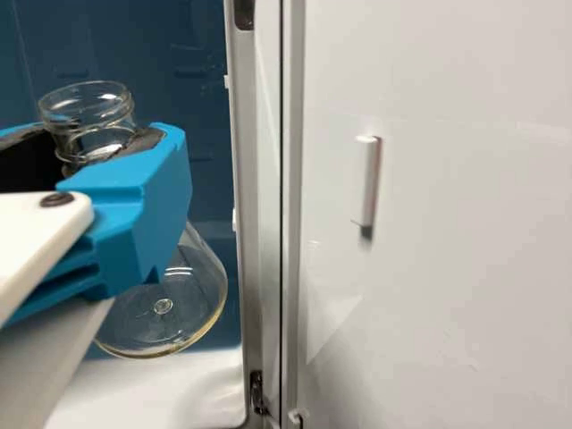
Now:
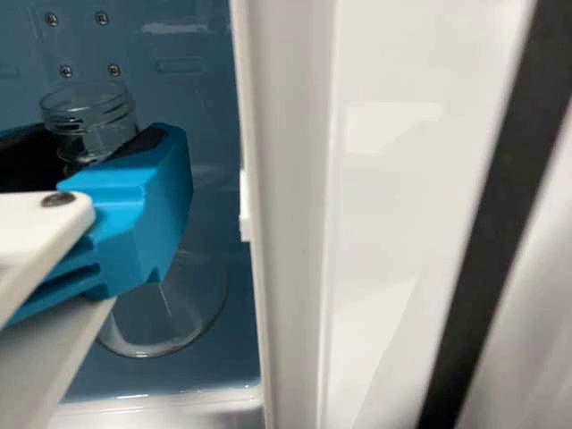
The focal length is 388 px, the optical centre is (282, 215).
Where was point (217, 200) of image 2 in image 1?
[217, 239]
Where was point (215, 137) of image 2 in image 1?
[218, 198]
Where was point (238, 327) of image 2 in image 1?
[228, 320]
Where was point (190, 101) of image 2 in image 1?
[204, 176]
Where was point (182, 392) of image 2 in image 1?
[193, 353]
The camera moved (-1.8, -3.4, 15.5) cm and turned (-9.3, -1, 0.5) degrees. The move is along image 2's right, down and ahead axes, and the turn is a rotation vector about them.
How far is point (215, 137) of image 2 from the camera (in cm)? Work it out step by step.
Same point in image 1: (218, 198)
Lens distortion: small
Without the rotation = (218, 198) rotated by (9.3, 1, -0.5) degrees = (223, 135)
Disparity in x = 223 - 215 = 8 px, too small to triangulate
Depth ~ 28.2 cm
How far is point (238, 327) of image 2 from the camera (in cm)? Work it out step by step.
Same point in image 1: (228, 320)
Lens distortion: small
Without the rotation = (228, 320) rotated by (9.3, 1, -0.5) degrees = (237, 255)
Disparity in y = 255 - 327 = -72 px
Pixels from centre = 255 - 215 = 40 px
Depth = (focal length * move down - pixels from centre * move ahead) / disparity = (388 * (-3.4) - 40 * 15.5) / (-72) = (-1319.2 - 620) / (-72) = -1939.2 / (-72) = 26.9 cm
